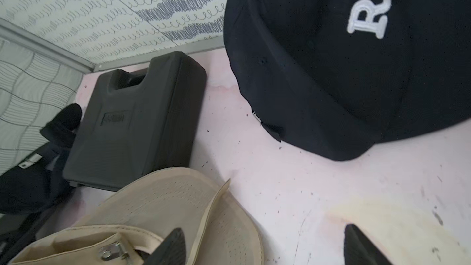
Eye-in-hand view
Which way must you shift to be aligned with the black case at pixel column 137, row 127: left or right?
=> left
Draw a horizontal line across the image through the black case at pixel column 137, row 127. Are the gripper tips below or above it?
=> below
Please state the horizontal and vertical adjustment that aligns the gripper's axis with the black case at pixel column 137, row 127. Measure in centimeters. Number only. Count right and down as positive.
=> -17.0, 6.3
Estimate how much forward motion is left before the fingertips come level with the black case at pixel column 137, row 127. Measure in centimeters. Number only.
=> 19.7
